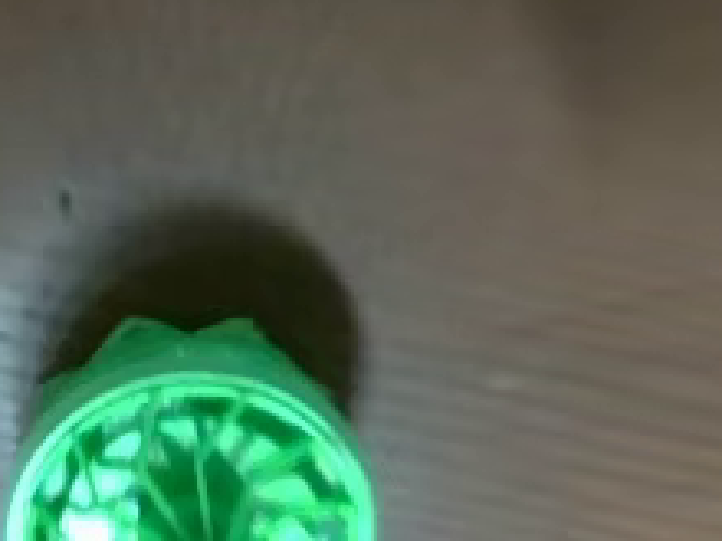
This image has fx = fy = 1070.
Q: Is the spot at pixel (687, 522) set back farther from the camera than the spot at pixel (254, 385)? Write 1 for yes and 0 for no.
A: 1
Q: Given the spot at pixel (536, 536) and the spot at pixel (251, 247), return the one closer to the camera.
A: the spot at pixel (251, 247)
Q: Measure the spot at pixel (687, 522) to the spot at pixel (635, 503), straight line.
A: 0.01 meters
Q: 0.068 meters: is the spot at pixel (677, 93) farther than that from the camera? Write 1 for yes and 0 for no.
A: 1
